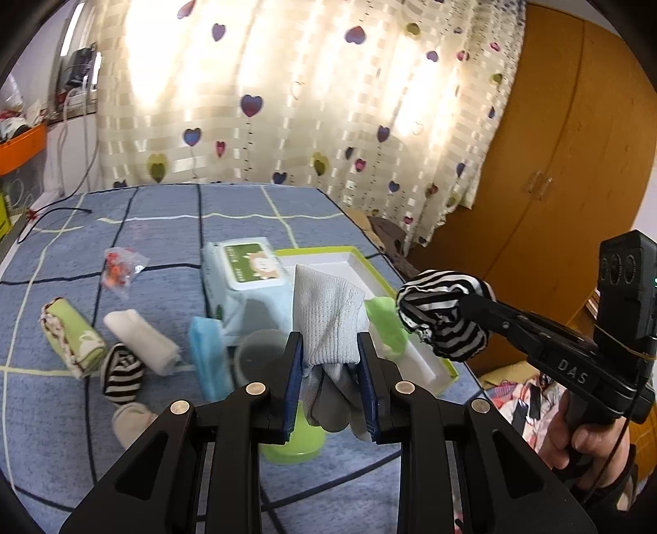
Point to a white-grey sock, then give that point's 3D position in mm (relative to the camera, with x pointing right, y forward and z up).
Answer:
(329, 316), at (1, 107, -18)

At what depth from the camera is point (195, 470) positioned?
0.050m

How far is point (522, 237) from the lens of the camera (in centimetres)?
73.6

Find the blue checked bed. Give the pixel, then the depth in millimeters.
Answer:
(164,214), 409 millimeters

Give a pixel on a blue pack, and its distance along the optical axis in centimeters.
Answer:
(207, 357), 20.5 centimeters

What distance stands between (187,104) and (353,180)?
1.967 ft

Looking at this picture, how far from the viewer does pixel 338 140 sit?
2.187 feet

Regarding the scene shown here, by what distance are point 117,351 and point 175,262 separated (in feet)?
0.579

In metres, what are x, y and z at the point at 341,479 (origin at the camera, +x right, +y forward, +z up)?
(0.014, 0.183, -0.195)

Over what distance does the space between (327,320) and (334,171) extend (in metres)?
0.715

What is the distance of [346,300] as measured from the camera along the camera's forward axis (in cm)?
11.2

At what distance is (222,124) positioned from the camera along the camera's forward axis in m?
0.519

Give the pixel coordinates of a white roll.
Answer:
[140, 341]

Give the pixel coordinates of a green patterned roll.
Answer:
(70,337)

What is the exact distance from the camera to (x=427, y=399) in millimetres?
70

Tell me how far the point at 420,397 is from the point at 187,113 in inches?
25.59

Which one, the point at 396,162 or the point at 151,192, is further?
the point at 396,162

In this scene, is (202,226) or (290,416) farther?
(202,226)

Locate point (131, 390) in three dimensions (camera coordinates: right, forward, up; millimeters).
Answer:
(-182, 165, -107)

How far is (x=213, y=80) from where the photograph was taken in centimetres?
42.1

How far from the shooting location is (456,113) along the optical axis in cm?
71.5

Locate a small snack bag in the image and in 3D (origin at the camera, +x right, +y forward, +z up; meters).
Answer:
[121,267], at (-0.274, 0.256, 0.011)
